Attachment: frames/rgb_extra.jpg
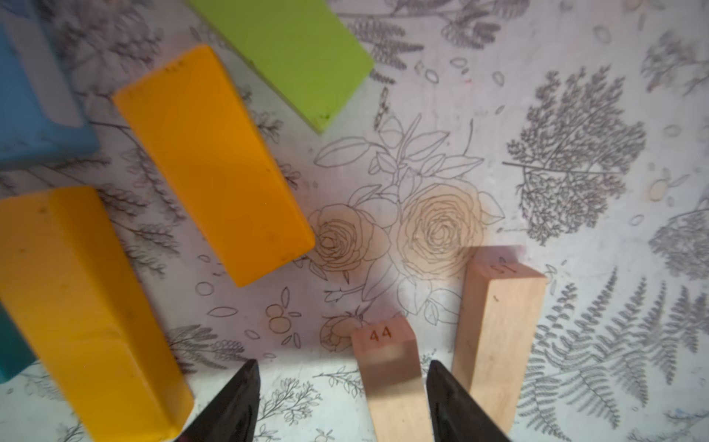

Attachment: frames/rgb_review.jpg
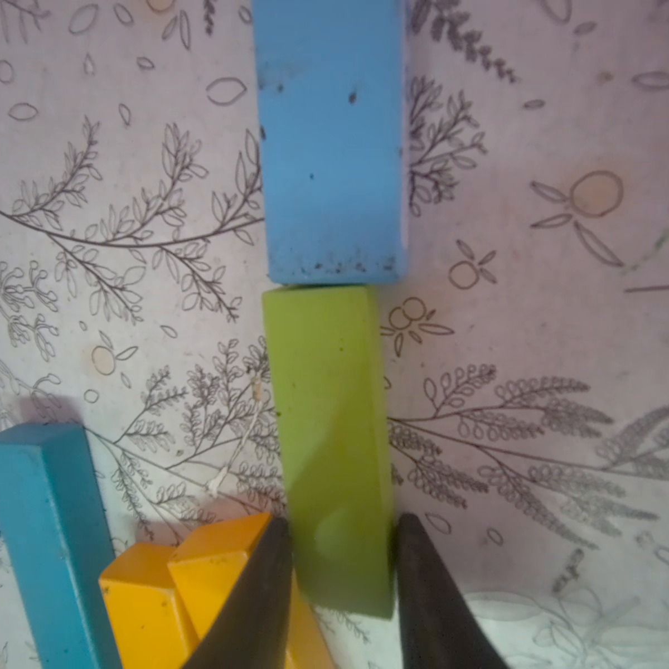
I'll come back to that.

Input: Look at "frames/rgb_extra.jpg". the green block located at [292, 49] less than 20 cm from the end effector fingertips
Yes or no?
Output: Yes
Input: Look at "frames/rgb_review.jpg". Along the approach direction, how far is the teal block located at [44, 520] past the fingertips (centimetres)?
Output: Around 1.7 cm
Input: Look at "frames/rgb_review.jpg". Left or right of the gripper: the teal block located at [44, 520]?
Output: Left
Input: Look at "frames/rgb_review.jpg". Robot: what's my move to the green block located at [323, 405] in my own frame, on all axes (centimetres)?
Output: Left: 0.4 cm, then up: 3.7 cm, then forward: 0.3 cm
